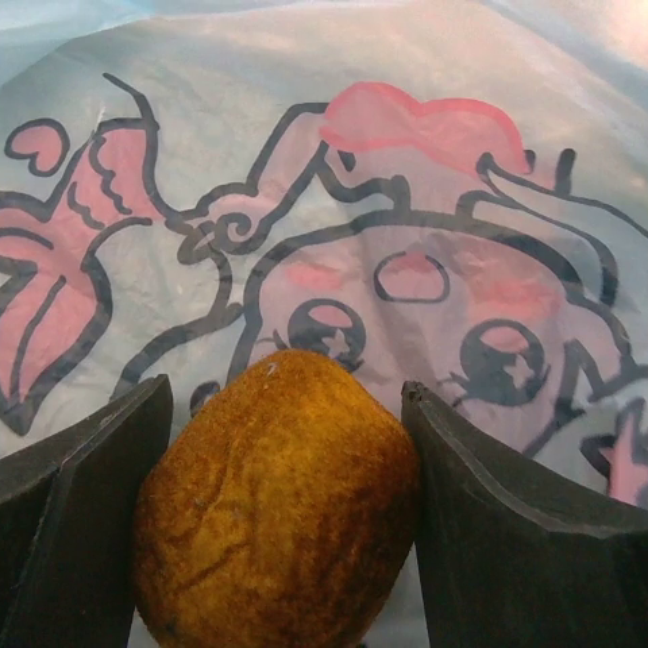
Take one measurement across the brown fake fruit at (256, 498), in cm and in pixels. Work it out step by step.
Actual span ≈ 5.5 cm
Endpoints: (138, 498), (420, 498)
Span in pixels = 420 - 138 = 282 px
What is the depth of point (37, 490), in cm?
7.9
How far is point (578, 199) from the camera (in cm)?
17.4
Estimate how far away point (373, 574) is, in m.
0.10
